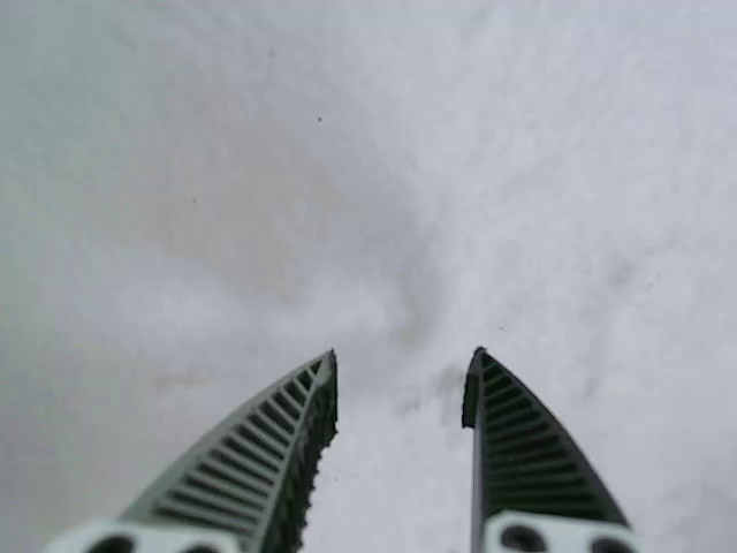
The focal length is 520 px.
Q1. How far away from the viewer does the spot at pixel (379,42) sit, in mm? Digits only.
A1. 122

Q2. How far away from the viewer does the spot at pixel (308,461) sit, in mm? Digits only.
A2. 96

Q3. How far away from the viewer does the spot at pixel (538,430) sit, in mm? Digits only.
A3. 93

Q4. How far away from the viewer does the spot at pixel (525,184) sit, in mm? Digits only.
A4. 129

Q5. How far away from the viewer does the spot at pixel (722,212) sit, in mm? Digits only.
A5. 132

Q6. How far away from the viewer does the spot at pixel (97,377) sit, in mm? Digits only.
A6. 139

